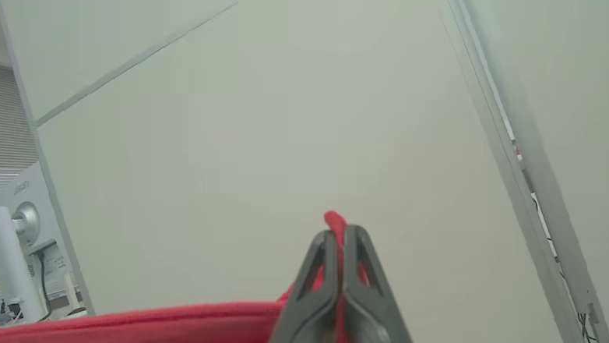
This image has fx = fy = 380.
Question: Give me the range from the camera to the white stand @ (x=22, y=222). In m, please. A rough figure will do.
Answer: 1.22

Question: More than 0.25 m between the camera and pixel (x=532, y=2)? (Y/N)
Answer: Y.

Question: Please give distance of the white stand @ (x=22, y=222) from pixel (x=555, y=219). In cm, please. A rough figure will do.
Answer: 141

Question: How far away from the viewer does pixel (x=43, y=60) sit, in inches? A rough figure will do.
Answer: 40

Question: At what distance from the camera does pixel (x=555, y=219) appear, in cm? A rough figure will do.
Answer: 56

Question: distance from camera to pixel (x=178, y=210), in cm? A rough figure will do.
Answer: 84

